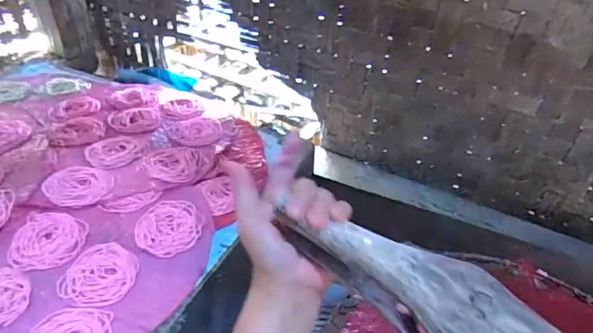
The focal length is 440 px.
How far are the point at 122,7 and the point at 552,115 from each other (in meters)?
0.935

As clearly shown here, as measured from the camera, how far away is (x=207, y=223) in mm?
551

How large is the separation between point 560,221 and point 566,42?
0.332 m

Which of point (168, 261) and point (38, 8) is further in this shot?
point (38, 8)

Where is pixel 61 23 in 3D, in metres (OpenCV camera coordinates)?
(-0.535, -0.328, 1.048)

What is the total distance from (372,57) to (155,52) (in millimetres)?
571

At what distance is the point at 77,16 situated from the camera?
106.7 centimetres

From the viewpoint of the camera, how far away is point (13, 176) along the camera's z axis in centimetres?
58.3

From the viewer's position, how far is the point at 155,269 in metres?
0.498

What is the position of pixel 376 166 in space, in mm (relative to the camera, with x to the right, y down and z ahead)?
(166, 0, 904)

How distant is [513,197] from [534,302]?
0.970ft

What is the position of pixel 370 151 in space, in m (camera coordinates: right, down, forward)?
(0.153, -0.031, 0.902)

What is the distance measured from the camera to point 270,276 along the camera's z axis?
0.337 meters

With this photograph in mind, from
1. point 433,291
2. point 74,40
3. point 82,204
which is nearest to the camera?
point 433,291

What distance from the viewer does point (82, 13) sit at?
1069 millimetres

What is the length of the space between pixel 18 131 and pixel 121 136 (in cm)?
13.7

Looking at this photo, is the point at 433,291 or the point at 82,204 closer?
the point at 433,291

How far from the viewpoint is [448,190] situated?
2.779 feet

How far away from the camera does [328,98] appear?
0.890 meters

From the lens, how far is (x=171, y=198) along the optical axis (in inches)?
22.93

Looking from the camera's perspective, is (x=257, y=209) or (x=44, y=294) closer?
(x=257, y=209)

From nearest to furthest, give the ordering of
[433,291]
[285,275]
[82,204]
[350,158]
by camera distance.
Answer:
[433,291] → [285,275] → [82,204] → [350,158]

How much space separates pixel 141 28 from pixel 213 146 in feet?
1.768
